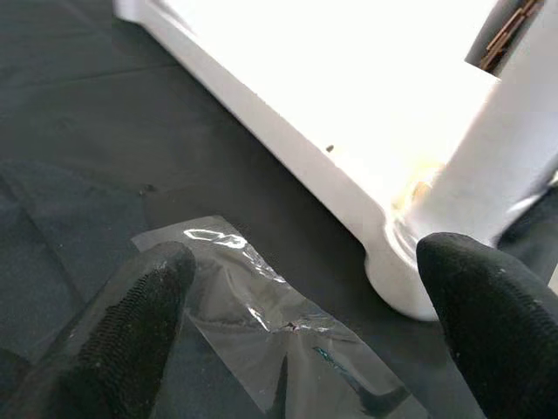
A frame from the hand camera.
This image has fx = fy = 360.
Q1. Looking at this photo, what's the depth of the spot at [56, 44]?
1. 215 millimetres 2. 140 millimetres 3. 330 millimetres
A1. 3

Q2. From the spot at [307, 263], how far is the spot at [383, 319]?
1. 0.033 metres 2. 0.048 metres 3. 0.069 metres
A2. 2

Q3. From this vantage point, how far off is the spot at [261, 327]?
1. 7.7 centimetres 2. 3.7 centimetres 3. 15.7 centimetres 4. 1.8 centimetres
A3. 3

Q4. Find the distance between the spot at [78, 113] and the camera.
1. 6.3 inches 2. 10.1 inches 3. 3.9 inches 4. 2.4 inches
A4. 2

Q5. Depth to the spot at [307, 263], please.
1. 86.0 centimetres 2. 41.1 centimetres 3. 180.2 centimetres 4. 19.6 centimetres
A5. 4

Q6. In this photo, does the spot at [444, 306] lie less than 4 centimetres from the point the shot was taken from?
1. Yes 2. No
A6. 2

